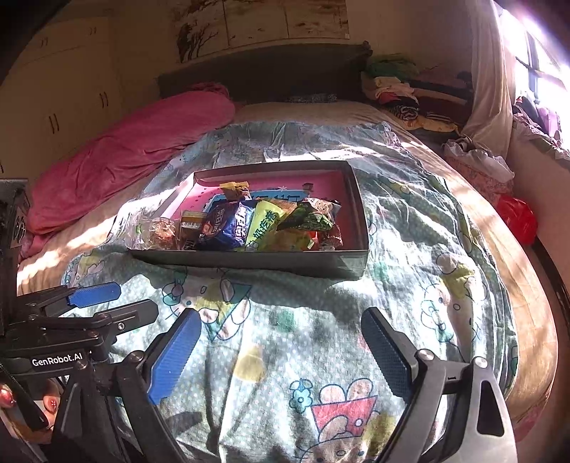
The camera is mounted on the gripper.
Work out which of point (399, 383) and point (447, 160) is closer to the camera. -> Point (399, 383)
Tell me the distance from the viewpoint to point (438, 151). Don't use digits. -> One hundred thirteen centimetres
Point (345, 128) is it farther from camera than point (260, 425)? Write 1 for yes and 0 for no. -> 1
What's the camera's distance to point (183, 390)? Don't use digits. -> Fifteen centimetres
Is point (150, 142) less than 50 centimetres away from where the picture was taken? Write 1 for yes and 0 for no. -> 0
